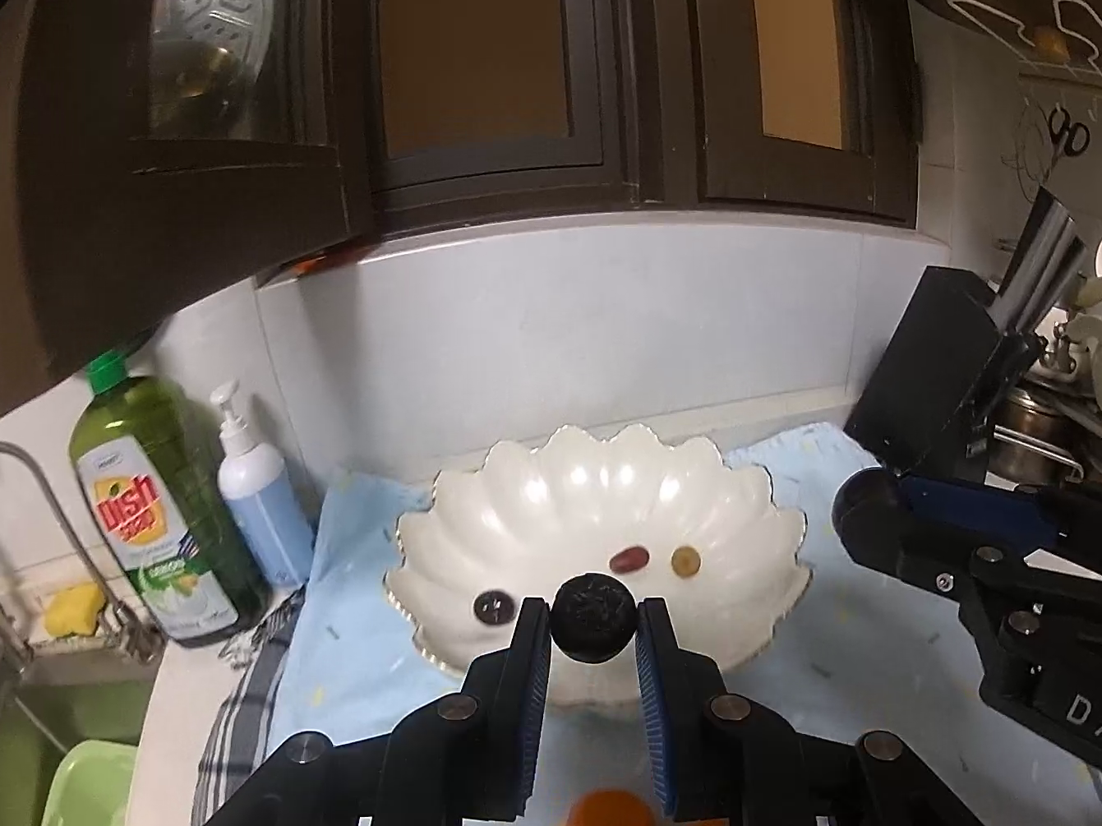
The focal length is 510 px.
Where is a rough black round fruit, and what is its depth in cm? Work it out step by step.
Location: (595, 604)
Edge pixels: (583, 663), (605, 574)
Apparent span = √((605 − 583)² + (663 − 574)²) = 92 px
Actual span ≈ 2.3 cm
Distance = focal length × actual span ÷ apparent span = 510 × 2.3 ÷ 92 = 12.8 cm
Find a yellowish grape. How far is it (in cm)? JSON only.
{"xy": [687, 559], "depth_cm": 36.7}
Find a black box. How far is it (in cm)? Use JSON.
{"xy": [919, 370], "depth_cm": 41.4}
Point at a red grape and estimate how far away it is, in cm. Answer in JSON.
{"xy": [629, 559], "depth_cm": 37.8}
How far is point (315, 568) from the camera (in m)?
0.382
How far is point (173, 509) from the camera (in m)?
0.270
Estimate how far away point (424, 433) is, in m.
0.427
